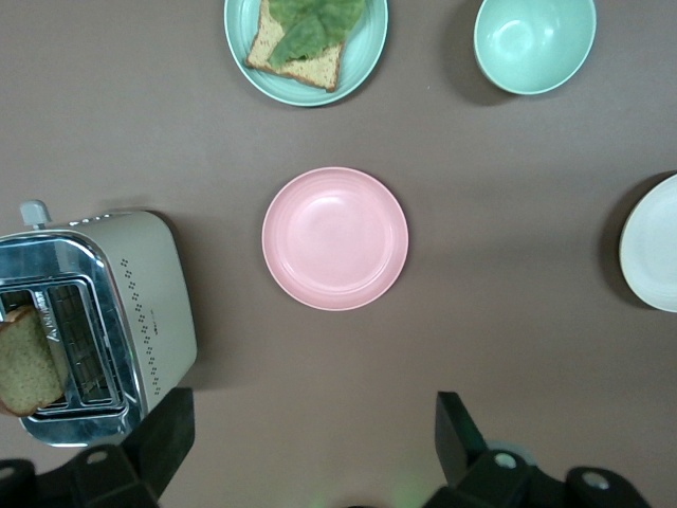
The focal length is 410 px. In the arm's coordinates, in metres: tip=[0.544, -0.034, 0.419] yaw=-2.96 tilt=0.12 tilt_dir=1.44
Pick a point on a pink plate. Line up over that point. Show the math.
Pink plate: at (333, 238)
Where the gripper would land: (345, 241)
Offset right in the image ≈ -0.016 m
Offset up in the image ≈ 0.005 m
Image right, in the arm's axes = (cos(yaw), sin(yaw)) = (cos(-2.96), sin(-2.96)) = (-0.984, -0.181)
Image up, in the arm's axes = (-sin(yaw), cos(yaw)) = (0.181, -0.984)
Move = offset right × image right + offset up × image up = -0.016 × (-0.984, -0.181) + 0.005 × (0.181, -0.984) = (0.017, -0.002) m
Target = tip + move = (0.544, -0.034) + (0.017, -0.002) = (0.561, -0.036) m
Length of the move = √(0.017² + (-0.002)²) = 0.017 m
Lined up to begin with (within 0.02 m)? 0.017 < 0.02, so yes
